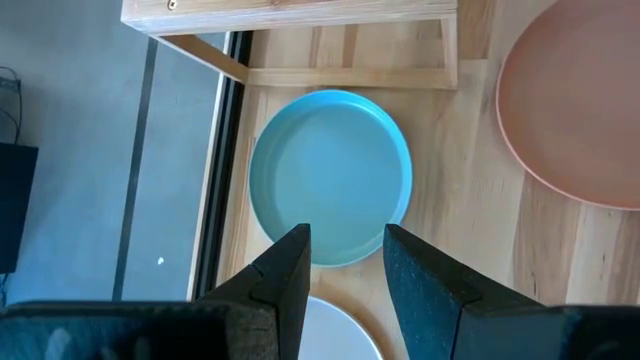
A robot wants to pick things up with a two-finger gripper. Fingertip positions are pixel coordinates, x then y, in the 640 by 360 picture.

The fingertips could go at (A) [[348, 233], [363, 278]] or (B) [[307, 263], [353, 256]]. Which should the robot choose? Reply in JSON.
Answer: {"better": "A", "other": "finger_hits_object"}

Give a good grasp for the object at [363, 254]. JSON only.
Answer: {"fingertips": [[346, 232], [351, 282]]}

